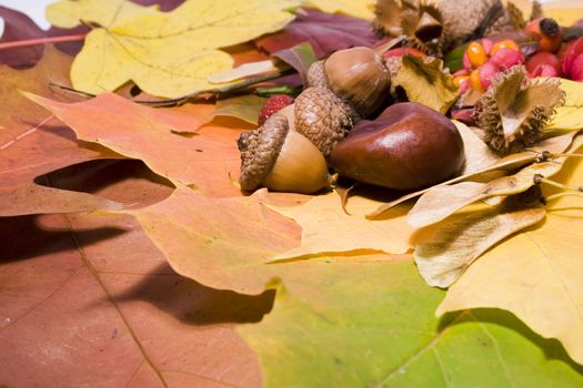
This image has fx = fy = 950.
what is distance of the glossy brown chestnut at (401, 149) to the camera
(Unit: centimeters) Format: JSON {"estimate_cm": 21.3}
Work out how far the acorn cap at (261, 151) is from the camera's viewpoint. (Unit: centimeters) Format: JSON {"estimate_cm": 22.7}
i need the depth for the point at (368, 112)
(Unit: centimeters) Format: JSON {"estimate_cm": 25.2}
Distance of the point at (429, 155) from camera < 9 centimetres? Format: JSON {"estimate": false}
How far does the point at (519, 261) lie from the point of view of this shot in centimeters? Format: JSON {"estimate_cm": 19.0}
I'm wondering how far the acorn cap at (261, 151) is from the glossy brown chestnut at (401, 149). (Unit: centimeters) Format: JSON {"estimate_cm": 3.5}
